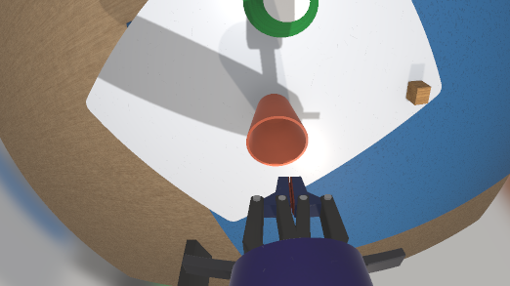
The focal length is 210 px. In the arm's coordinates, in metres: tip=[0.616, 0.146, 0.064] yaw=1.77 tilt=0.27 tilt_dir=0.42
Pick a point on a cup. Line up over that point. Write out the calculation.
Cup: pixel (276, 134)
Going straight down, the gripper lands at: (278, 109)
Gap right in the image ≈ -0.002 m
Gap up in the image ≈ -0.054 m
Image right, in the arm's axes = (cos(yaw), sin(yaw)) = (cos(1.77), sin(1.77)) = (-0.198, 0.980)
Image up, in the arm's axes = (-sin(yaw), cos(yaw)) = (-0.980, -0.198)
Move = gap right × image right + gap up × image up = -0.002 × (-0.198, 0.980) + (-0.054) × (-0.980, -0.198) = (0.053, 0.009) m
Goal = tip + move = (0.616, 0.146) + (0.053, 0.009) = (0.669, 0.155) m
Distance to move = √(0.053² + 0.009²) = 0.054 m
Lined up already (within 0.02 m)? 0.054 ≥ 0.02, so no
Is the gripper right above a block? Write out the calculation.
Block: pixel (418, 92)
Going straight down, the gripper lands at: (278, 109)
Gap right in the image ≈ 0.221 m
Gap up in the image ≈ 0.012 m
Image right, in the arm's axes = (cos(yaw), sin(yaw)) = (cos(1.77), sin(1.77)) = (-0.198, 0.980)
Image up, in the arm's axes = (-sin(yaw), cos(yaw)) = (-0.980, -0.198)
Move = gap right × image right + gap up × image up = 0.221 × (-0.198, 0.980) + 0.012 × (-0.980, -0.198) = (-0.056, 0.214) m
Goal = tip + move = (0.616, 0.146) + (-0.056, 0.214) = (0.560, 0.360) m
Distance to move = √((-0.056)² + 0.214²) = 0.221 m
Lined up (within 0.02 m)? 0.221 ≥ 0.02, so no
